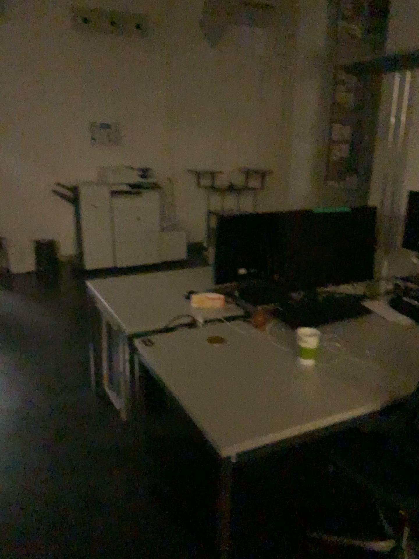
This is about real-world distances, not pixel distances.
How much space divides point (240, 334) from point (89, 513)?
3.26 ft

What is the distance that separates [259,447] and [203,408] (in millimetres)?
210

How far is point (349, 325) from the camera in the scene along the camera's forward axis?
212cm

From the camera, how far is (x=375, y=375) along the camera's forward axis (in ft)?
5.53

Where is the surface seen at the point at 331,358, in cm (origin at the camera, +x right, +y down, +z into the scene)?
(48, 33, 182)

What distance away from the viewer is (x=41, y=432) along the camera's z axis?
99.5 inches

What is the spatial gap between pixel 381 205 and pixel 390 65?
1.51 metres

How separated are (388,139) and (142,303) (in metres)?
2.42

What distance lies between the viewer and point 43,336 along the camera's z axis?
146 inches

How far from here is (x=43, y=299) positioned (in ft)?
15.6

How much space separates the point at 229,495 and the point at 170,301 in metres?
0.95

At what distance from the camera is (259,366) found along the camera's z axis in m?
1.74

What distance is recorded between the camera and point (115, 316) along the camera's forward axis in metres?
2.37

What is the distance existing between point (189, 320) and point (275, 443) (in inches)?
35.6

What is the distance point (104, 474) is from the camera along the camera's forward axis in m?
2.22

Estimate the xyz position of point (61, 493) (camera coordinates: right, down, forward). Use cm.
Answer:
(-66, 99, 210)

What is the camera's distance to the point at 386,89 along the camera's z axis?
363 cm

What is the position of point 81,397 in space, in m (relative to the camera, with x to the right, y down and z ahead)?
(-0.78, 0.76, 2.87)
